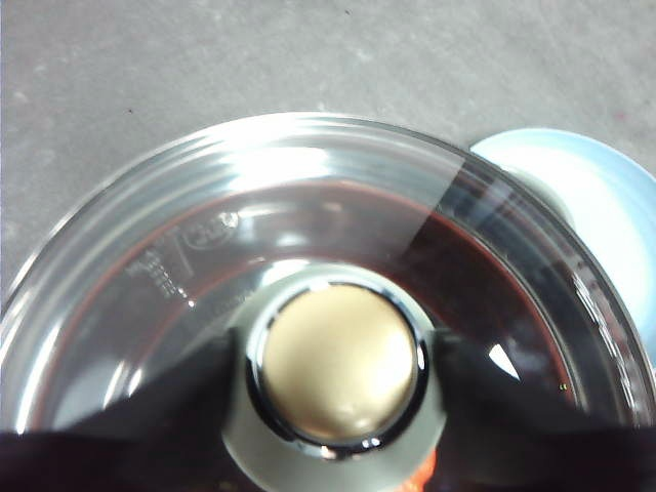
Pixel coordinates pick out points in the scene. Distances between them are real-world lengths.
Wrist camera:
how far away is the point at (x=92, y=243) from the point at (x=400, y=137)
14.0 cm
how far away is the point at (x=358, y=472) from the point at (x=177, y=285)
12.9 cm
how far away is the point at (x=185, y=230) from the point at (x=106, y=100)
24.9 cm
Give me the depth of the point at (x=400, y=137).
21.7 cm
Tell me how far into the scene the point at (x=344, y=394) sits, measured from the camera.
11.0 cm
Tell me the distance from the viewpoint to the point at (x=92, y=243).
19.1 cm
Depth-wise, the point at (x=358, y=472) or the point at (x=185, y=230): which comes first?
The point at (x=358, y=472)
Estimate how far from the lens the point at (x=106, y=100) is.
39.0 cm
